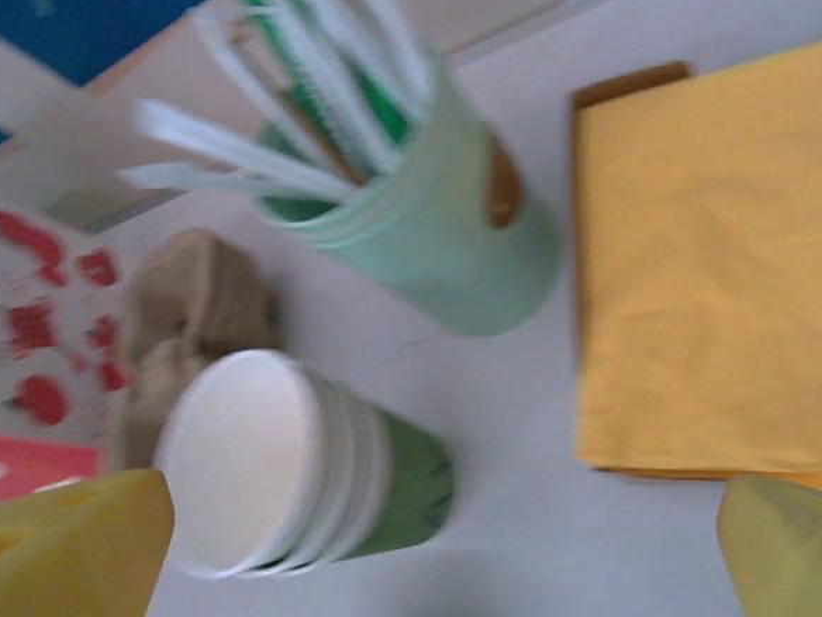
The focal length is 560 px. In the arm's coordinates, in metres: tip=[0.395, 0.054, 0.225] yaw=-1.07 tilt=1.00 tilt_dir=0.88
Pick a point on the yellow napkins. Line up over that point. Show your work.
Yellow napkins: at (736, 273)
Going straight down, the gripper lands at: (668, 537)
Offset right in the image ≈ 0.053 m
Offset up in the image ≈ 0.107 m
Image right, in the arm's axes = (cos(yaw), sin(yaw)) = (cos(-1.07), sin(-1.07)) = (0.480, -0.877)
Image up, in the arm's axes = (-sin(yaw), cos(yaw)) = (0.877, 0.480)
Move = offset right * image right + offset up * image up = 0.053 * (0.480, -0.877) + 0.107 * (0.877, 0.480) = (0.119, 0.005) m
New position = tip + move = (0.395, 0.054) + (0.119, 0.005) = (0.514, 0.059) m
Length of the move = sqrt(0.119^2 + 0.005^2) = 0.119 m
Lined up before the move (within 0.02 m)? 0.119 >= 0.02, so no
